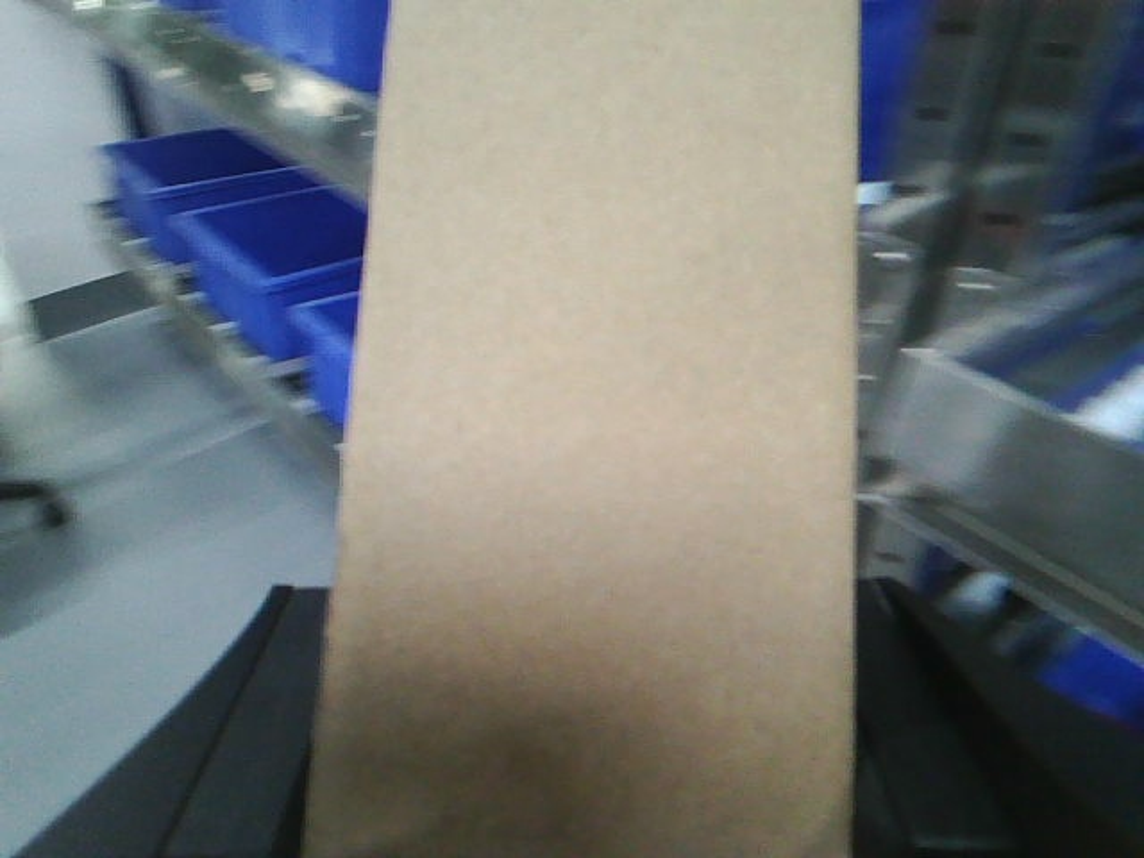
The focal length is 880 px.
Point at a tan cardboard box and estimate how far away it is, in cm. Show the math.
Location: (599, 429)
Opposite edges: (350, 427), (853, 431)
Span in the image = sqrt((853 - 350)**2 + (431 - 427)**2) = 503 px
Real span ~ 4.9 cm
Distance from the camera = focal length * real span / span in the image = 880 * 4.9 / 503 = 8.6 cm
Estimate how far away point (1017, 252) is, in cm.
58.2
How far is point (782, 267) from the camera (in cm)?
8.9
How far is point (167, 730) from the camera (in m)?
0.079
